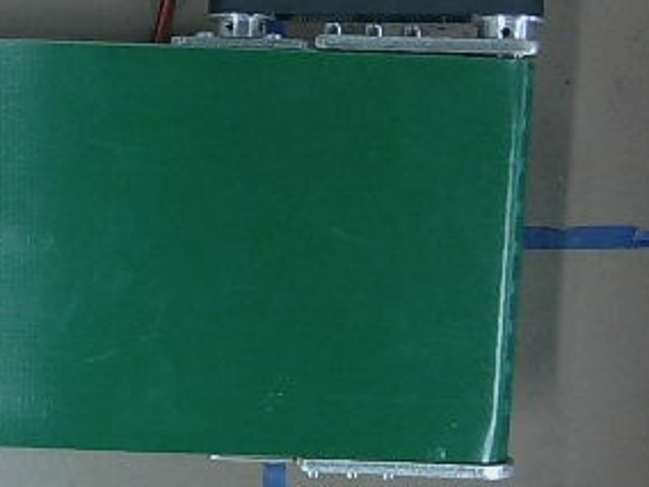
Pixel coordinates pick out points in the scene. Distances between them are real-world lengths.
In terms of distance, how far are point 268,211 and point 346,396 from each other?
7.6cm

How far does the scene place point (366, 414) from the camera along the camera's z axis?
0.40 meters

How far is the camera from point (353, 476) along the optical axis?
47.1cm

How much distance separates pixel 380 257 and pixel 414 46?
0.08 meters

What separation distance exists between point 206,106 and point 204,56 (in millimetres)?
18

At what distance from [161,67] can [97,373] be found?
0.382ft

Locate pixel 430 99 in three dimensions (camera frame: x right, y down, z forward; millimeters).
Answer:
(38, -52, 391)

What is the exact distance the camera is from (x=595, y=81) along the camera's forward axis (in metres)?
0.47

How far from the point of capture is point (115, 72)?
1.242ft

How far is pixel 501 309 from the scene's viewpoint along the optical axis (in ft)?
1.32

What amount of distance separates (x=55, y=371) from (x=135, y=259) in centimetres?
5.3

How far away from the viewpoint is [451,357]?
0.40 metres

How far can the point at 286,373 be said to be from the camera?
39.7cm

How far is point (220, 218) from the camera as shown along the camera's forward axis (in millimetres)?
389

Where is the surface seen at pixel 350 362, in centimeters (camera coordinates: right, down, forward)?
(1.0, 4.5, 39.9)

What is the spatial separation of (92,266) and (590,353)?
8.85 inches

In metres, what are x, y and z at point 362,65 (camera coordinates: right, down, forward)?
(0.013, -0.064, 0.386)

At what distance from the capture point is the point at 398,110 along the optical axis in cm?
39.1
